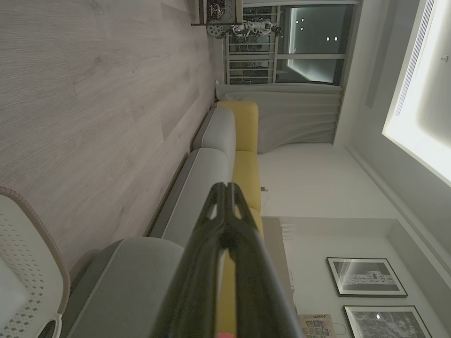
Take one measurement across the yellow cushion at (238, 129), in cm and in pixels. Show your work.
Real size ≈ 64.4 cm
Edges: (238, 101), (238, 150)
Size in the image = 150 - 101 = 49 px
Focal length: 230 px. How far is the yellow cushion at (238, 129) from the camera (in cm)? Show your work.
Distance from the camera = focal length · real size / size in the image = 230 · 64.4 / 49 = 302.3 cm
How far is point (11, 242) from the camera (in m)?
0.383
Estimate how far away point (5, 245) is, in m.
0.382
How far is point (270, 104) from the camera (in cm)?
359.0
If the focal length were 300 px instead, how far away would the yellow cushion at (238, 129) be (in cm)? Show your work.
Distance from the camera = focal length · real size / size in the image = 300 · 64.4 / 49 = 394.3 cm
